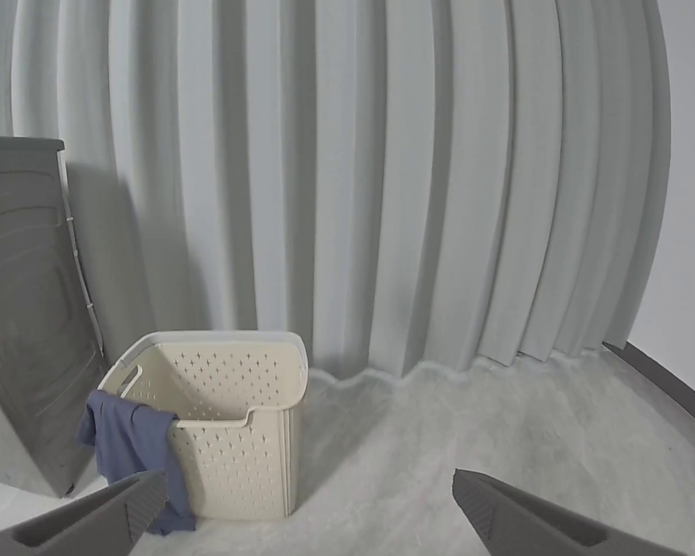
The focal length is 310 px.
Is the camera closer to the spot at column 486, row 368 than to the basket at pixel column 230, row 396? no
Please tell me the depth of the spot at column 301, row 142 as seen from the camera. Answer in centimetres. about 82.1 centimetres
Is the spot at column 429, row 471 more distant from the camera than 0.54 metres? yes
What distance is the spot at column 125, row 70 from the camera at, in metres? about 0.623 metres
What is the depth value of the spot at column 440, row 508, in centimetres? about 59.7 centimetres
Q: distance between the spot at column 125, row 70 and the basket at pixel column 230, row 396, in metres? about 0.929 metres
